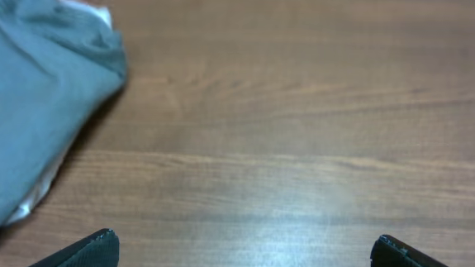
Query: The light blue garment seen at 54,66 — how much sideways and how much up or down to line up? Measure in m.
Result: Left by 0.19 m, then up by 0.03 m.
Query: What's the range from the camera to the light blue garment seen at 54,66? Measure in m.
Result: 0.26 m.
